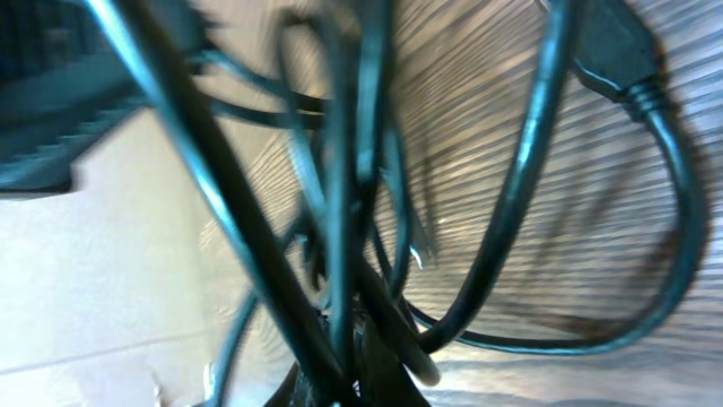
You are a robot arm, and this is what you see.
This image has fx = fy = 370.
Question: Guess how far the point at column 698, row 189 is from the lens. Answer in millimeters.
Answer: About 85 millimeters

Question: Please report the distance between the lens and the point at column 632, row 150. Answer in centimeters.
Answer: About 9.6 centimeters

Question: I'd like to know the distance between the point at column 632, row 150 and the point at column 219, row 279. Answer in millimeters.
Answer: About 644 millimeters

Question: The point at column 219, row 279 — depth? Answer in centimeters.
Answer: About 63.8 centimeters

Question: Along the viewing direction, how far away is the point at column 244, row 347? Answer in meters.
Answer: About 0.510 meters

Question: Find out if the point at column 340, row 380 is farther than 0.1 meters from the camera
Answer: No

